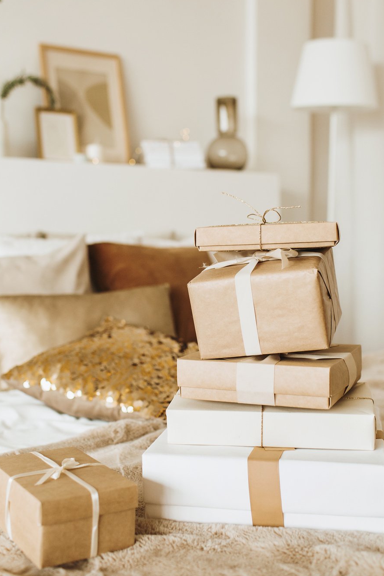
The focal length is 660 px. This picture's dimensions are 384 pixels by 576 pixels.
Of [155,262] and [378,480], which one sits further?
[155,262]

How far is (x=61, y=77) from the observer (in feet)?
8.97

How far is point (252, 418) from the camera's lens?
922 mm

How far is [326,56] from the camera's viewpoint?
9.63ft

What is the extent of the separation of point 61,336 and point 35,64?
1486mm

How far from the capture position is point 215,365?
0.94m

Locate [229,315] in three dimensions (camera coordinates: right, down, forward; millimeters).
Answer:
(54, 40, 943)

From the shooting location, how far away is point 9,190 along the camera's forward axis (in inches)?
95.9

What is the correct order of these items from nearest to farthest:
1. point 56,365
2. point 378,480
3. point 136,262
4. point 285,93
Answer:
point 378,480
point 56,365
point 136,262
point 285,93

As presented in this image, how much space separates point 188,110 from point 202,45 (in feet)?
1.11

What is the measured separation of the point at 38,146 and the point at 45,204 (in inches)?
10.6

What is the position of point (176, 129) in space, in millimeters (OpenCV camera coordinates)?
(-73, -760, 3136)

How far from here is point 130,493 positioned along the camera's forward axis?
838 millimetres

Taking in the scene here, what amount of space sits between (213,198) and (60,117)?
74cm

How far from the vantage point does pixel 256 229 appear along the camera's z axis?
3.23 feet

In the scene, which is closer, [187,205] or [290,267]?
[290,267]

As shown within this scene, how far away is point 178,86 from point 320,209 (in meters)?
1.10

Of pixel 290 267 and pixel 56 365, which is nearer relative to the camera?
pixel 290 267

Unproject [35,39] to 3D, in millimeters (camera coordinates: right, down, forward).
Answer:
(-646, -1025, 2691)

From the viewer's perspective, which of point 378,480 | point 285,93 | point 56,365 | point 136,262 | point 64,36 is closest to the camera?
point 378,480

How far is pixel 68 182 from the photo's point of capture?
257 centimetres

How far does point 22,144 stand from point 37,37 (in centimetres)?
45

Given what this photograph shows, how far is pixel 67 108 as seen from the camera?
2.75 m
